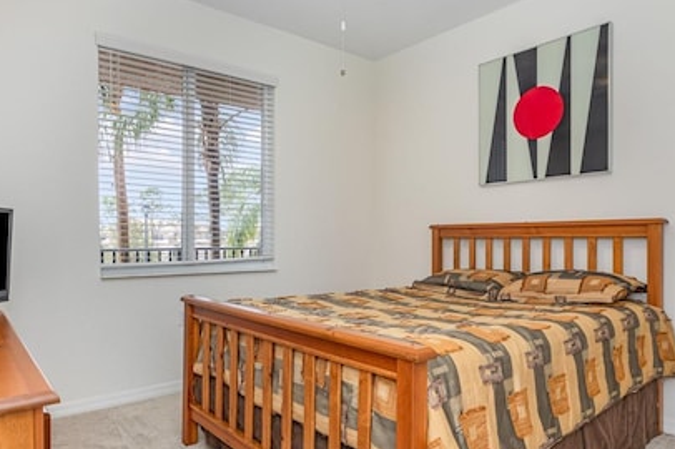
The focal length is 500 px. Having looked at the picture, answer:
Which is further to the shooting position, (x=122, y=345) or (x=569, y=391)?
(x=122, y=345)

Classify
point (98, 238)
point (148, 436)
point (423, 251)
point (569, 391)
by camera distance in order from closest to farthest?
point (569, 391)
point (148, 436)
point (98, 238)
point (423, 251)

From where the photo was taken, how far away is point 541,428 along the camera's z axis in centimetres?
166

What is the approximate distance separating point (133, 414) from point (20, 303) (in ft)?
2.91

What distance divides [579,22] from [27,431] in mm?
3414

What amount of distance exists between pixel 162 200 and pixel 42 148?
0.75 metres

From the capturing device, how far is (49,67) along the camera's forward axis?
113 inches

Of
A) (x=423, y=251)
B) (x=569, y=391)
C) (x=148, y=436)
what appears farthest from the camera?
(x=423, y=251)

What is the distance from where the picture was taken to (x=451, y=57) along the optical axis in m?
3.88

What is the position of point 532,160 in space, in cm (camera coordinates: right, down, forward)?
(128, -41, 329)

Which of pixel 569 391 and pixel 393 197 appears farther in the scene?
pixel 393 197

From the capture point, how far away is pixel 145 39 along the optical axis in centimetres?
322

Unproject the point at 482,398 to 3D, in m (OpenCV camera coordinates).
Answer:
(0.43, 0.52, 1.47)

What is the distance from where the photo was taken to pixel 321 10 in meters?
3.58

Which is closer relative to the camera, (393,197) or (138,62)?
(138,62)

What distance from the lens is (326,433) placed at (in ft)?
5.37

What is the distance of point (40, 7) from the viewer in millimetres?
2850

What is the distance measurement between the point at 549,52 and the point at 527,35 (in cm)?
23

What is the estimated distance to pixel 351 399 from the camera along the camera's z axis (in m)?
1.55

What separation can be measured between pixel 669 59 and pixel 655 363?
1.63 metres

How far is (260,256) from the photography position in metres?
3.79

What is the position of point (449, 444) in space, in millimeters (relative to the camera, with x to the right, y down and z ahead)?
(301, 594, 1317)

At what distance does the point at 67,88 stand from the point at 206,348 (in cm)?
176
